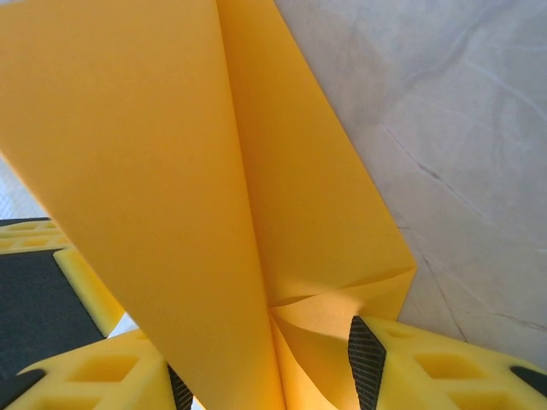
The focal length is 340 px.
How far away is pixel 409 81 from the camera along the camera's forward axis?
0.067 m

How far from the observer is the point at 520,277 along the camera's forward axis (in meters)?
0.065

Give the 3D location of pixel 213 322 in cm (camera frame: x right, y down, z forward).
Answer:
(-1.2, 2.5, 7.3)

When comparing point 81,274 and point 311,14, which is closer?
point 311,14

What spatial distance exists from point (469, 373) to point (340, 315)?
3.3 centimetres

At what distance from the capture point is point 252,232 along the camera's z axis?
0.092m

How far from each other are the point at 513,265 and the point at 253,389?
0.067 metres

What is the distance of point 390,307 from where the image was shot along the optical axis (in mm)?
84

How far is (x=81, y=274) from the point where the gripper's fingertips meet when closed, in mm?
68

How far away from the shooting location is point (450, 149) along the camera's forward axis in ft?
0.217

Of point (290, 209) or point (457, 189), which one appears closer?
point (457, 189)

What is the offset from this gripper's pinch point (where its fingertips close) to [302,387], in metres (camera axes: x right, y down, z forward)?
(0.009, 0.020, 0.009)

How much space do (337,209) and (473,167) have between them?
30mm

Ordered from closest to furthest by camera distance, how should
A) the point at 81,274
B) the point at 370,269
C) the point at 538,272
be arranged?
1. the point at 538,272
2. the point at 370,269
3. the point at 81,274

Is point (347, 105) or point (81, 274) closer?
point (347, 105)

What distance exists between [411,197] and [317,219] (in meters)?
0.023

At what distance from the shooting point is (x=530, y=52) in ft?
0.180

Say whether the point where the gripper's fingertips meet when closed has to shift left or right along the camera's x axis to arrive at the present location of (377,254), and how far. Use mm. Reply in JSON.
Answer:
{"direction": "right", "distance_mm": 25}

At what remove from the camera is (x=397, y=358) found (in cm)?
6.5

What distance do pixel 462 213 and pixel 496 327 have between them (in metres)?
0.025

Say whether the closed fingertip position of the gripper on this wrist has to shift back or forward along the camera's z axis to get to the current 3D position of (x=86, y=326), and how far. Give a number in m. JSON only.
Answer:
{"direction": "forward", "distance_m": 0.022}

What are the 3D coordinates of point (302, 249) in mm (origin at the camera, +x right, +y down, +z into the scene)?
(9, 12, 89)

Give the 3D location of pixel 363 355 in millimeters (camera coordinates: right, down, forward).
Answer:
(23, 36, 81)

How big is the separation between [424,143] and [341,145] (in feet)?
0.060

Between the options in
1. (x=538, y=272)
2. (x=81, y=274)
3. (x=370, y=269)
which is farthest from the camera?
(x=81, y=274)

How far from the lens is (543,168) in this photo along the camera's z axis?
0.058 meters

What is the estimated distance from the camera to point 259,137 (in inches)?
3.38
